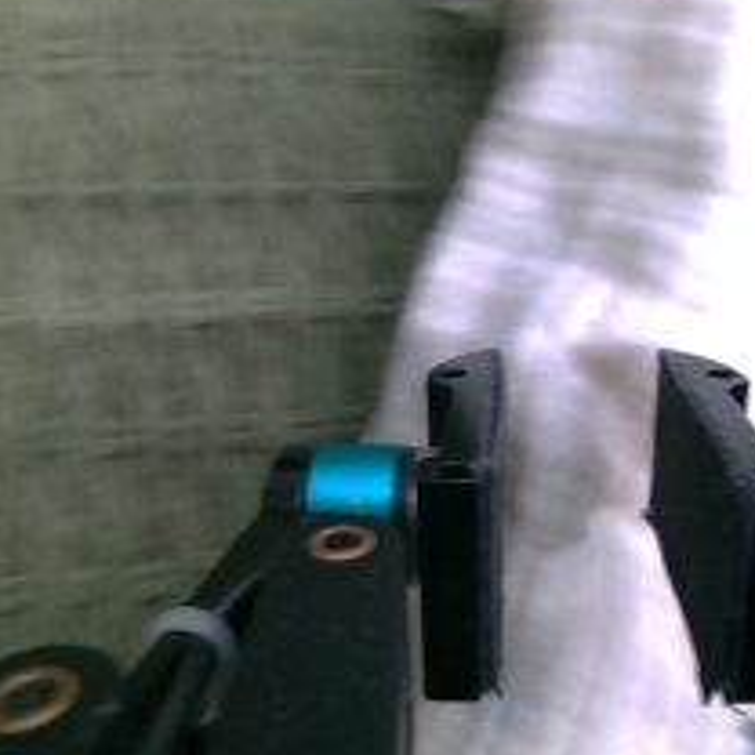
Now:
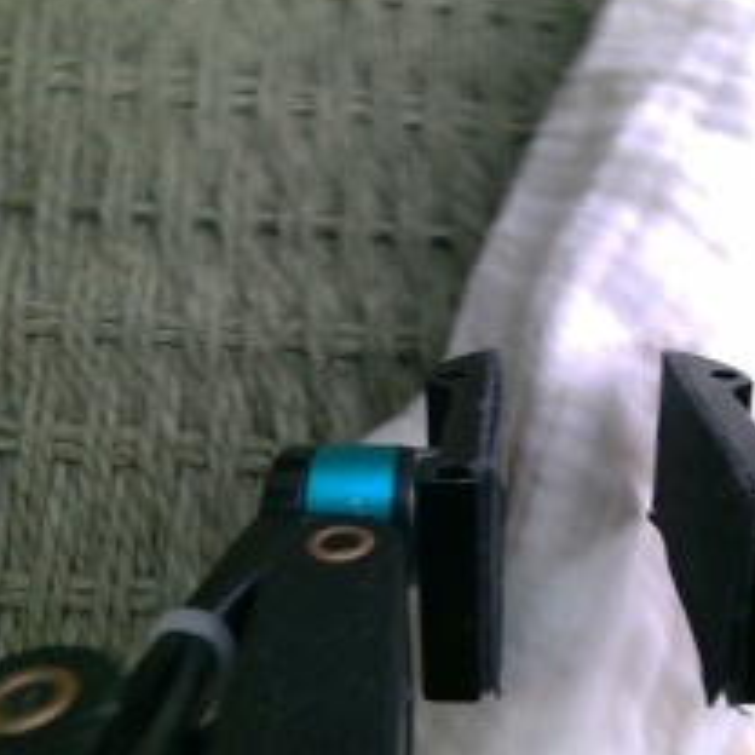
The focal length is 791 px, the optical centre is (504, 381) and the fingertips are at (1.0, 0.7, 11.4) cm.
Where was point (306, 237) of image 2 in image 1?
[142, 207]
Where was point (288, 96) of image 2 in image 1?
[101, 57]
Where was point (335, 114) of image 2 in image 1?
[156, 73]
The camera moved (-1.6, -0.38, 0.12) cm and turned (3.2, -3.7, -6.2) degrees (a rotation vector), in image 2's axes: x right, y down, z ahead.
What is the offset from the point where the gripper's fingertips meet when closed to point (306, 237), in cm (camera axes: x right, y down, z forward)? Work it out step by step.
Same point in image 1: (142, 207)
Lens distortion: small
Corrected for the turn = (142, 207) rotated by (-3.2, 3.7, 6.2) degrees = (223, 223)
Parallax in x = 223 − 306 = -83 px
Pixels from centre = 223 − 504 = -281 px
Depth = (focal length × move right − pixels from centre × move ahead) / parallax = (791 × (-1.6) − (-281) × 0.12) / (-83) = (-1265.6 − (-33.72)) / (-83) = -1231.88 / (-83) = 14.8 cm
Right of the camera = (x − centre x) × depth / focal length = (306 − 504) × 14.8 / 791 = -3.7 cm
Down from the camera = (y − centre y) × depth / focal length = (237 − 381) × 14.8 / 791 = -2.7 cm
From the fingertips = (right, down, depth) − fingertips = (-3.7, -2.7, 14.8) − (1.0, 0.7, 11.4) = (-4.7, -3.4, 3.4) cm
Between the fingers? no
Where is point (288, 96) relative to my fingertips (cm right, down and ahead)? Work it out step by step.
Same point in image 1: (101, 57)
Lens distortion: small
Corrected for the turn = (101, 57) rotated by (-3.2, 3.7, 6.2) degrees = (204, 79)
Parallax in x = 204 − 288 = -84 px
Pixels from centre = 204 − 504 = -300 px
Depth = (focal length × move right − pixels from centre × move ahead) / parallax = (791 × (-1.6) − (-300) × 0.12) / (-84) = (-1265.6 − (-36)) / (-84) = -1229.6 / (-84) = 14.6 cm
Right of the camera = (x − centre x) × depth / focal length = (288 − 504) × 14.6 / 791 = -4.0 cm
Down from the camera = (y − centre y) × depth / focal length = (96 − 381) × 14.6 / 791 = -5.3 cm
From the fingertips = (right, down, depth) − fingertips = (-4.0, -5.3, 14.6) − (1.0, 0.7, 11.4) = (-5.0, -6.0, 3.2) cm
Between the fingers? no
